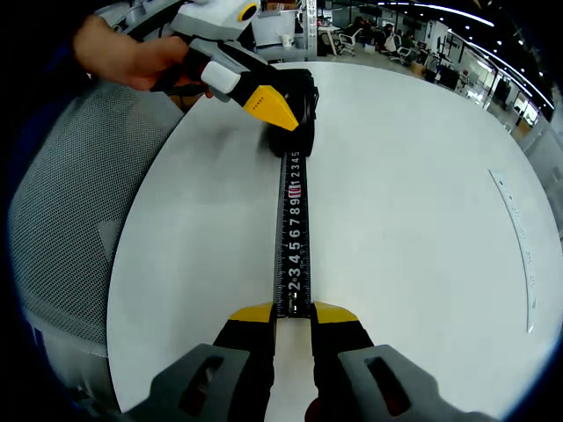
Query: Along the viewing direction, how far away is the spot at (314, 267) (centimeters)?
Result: 14.0 cm
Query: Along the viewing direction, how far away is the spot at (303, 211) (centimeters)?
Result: 14.8 cm
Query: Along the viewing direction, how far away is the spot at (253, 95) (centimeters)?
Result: 13.0 cm
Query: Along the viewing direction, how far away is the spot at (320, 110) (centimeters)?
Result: 24.8 cm
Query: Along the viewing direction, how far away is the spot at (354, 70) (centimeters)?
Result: 36.2 cm
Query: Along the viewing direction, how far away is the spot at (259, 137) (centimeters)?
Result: 22.2 cm
